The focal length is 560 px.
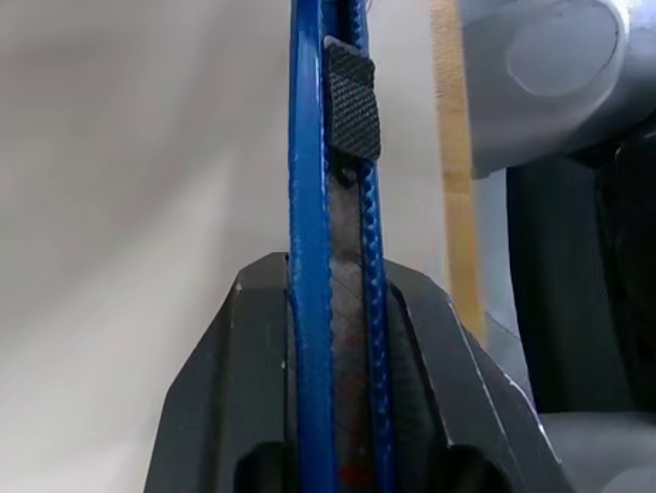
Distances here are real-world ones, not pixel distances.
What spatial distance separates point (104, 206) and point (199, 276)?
22 millimetres

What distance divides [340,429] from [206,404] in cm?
2.0

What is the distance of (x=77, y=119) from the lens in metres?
0.102

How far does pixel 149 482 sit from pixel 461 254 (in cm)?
7.7

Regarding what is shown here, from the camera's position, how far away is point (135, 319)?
9.6 cm

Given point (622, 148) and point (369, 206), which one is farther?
point (622, 148)

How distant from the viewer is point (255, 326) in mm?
69

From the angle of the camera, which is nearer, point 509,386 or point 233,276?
point 509,386

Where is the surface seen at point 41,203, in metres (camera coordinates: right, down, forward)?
(-0.052, -0.008, 0.098)

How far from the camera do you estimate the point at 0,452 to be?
3.41 inches

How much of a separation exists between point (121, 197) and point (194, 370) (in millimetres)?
48

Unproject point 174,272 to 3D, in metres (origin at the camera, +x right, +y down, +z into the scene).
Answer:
(-0.028, 0.005, 0.098)

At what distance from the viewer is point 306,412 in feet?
0.228

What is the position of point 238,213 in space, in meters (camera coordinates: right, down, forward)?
(-0.017, -0.006, 0.102)

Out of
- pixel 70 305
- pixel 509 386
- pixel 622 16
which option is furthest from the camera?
pixel 622 16

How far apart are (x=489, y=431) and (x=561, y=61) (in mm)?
238

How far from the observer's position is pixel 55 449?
0.291 feet

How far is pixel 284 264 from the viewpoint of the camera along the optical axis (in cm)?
8.5

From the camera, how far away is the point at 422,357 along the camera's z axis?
6.6 cm

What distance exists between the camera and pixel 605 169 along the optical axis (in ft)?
0.992

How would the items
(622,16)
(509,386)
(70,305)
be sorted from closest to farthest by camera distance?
(509,386) → (70,305) → (622,16)

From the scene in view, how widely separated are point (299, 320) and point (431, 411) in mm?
22

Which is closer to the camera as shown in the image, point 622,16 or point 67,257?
point 67,257
